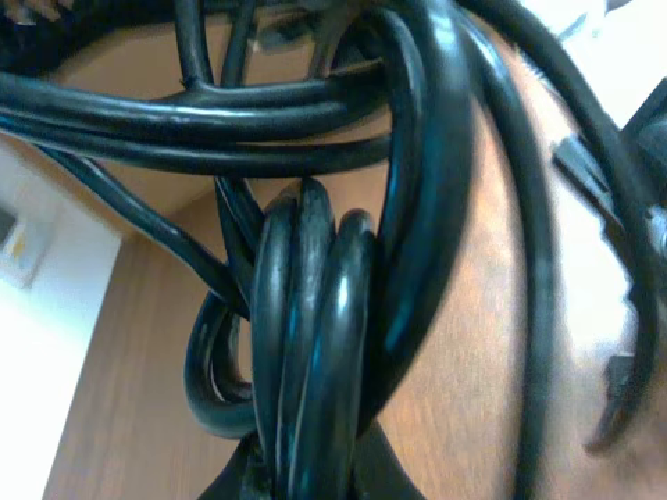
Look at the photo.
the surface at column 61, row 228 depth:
814 millimetres
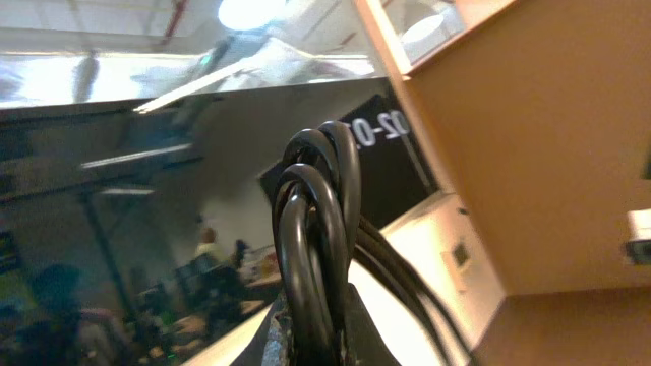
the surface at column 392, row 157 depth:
1014 millimetres
